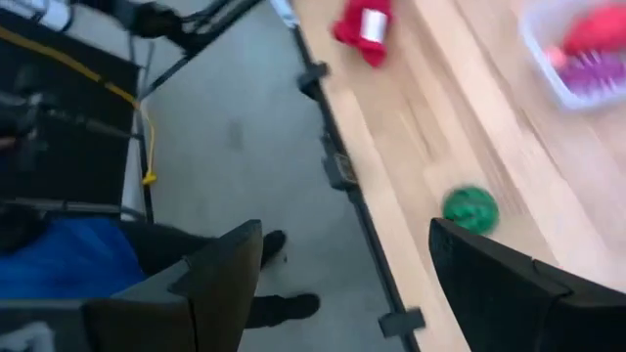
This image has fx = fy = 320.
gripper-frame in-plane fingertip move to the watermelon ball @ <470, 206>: Right: 0.16 m; down: 0.10 m
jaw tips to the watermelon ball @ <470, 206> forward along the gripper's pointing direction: 0.22 m
